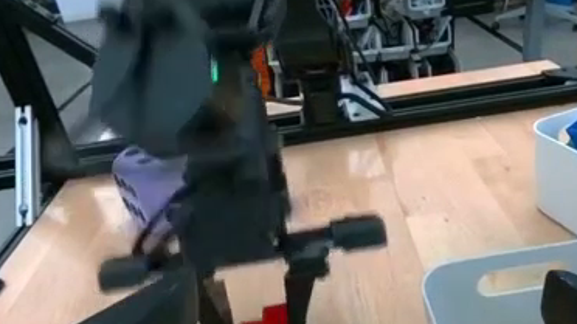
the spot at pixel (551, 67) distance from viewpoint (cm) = 73
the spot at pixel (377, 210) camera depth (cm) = 50
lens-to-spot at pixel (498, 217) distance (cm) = 46
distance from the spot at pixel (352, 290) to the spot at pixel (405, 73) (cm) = 206
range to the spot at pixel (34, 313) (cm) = 45
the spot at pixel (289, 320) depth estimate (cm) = 31
